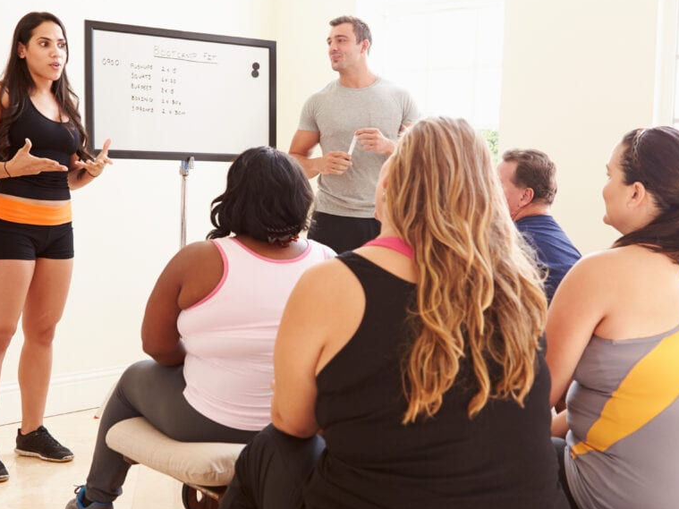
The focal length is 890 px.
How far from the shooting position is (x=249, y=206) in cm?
217

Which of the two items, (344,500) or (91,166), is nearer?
(344,500)

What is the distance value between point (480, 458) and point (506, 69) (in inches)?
140

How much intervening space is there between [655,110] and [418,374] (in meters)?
3.42

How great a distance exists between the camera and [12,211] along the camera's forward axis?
3193mm

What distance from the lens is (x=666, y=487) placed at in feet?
5.44

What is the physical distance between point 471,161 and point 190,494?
1778 mm

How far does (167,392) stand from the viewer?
2.30 meters

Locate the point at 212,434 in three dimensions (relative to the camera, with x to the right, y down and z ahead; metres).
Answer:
(-0.32, 0.45, 2.22)

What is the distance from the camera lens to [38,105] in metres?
3.28

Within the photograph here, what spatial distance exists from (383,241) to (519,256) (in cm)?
24

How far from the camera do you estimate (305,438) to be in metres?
1.67

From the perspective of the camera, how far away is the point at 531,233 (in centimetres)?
279

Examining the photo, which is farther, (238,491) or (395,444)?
(238,491)

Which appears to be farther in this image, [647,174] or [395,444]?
[647,174]

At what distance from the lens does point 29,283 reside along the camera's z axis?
3300 mm

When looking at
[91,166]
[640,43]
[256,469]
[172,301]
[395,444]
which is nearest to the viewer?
[395,444]

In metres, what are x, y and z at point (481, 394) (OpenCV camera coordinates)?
(0.22, 0.22, 1.36)

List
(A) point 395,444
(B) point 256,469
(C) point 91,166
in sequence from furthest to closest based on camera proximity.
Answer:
(C) point 91,166 → (B) point 256,469 → (A) point 395,444

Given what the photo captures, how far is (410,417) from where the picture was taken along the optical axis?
1.35m

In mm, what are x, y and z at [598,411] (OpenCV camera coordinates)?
(502, 304, 1710)

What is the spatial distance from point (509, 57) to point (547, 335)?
3.15 metres

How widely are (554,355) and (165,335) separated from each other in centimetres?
103
